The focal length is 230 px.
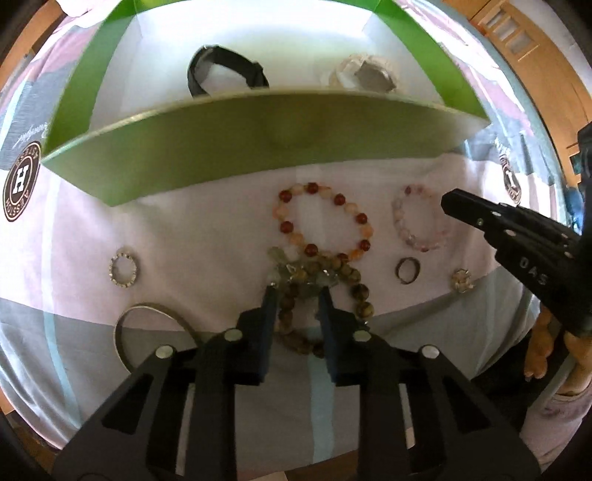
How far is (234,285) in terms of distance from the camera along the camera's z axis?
0.12m

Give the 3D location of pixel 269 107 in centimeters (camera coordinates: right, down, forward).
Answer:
(-1.0, -4.9, 7.7)

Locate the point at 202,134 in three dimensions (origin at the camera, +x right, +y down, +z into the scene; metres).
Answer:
(-0.038, -0.041, 0.082)

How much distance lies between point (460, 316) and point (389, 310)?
9.3cm

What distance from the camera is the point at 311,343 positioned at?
12.8 centimetres

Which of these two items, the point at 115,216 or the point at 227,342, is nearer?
the point at 227,342

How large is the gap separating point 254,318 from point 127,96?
0.19 m

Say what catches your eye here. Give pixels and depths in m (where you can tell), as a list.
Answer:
- silver bangle [148, 326]
- brown bead bracelet [355, 292]
- pale watch [366, 76]: 0.152 m
- black watch [228, 72]: 0.144 m
- pale pink bead bracelet [418, 218]
- red-and-cream bead bracelet [324, 220]

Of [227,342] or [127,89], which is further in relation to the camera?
[127,89]

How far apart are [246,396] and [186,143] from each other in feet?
0.47

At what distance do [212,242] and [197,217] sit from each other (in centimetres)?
1.8

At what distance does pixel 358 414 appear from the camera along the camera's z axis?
12.7 cm

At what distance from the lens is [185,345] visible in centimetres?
11.2

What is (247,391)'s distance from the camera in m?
0.12

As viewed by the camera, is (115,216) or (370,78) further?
(370,78)

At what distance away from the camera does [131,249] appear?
112mm

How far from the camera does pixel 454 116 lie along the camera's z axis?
0.334 ft

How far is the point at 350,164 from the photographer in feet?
0.51
